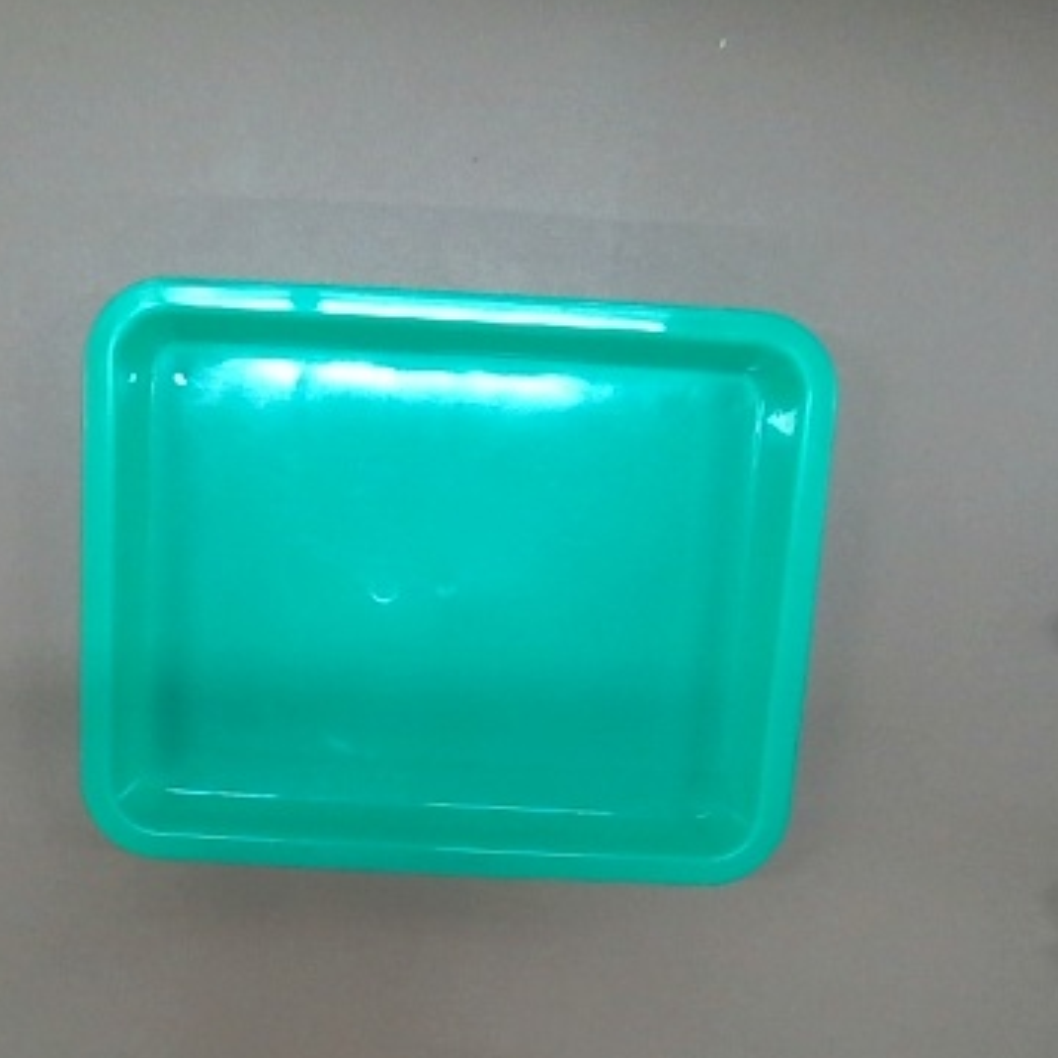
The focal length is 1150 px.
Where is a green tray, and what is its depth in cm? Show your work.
Location: (454, 570)
Opposite edges: (85, 564), (813, 602)
Size in the image = √((813 − 85)² + (602 − 564)²) = 729 px
Actual size ≈ 33.0 cm
Depth = focal length × actual size ÷ size in the image = 1150 × 33.0 ÷ 729 = 52.1 cm
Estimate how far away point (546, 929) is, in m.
0.578
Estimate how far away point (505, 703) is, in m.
0.559
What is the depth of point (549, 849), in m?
0.544
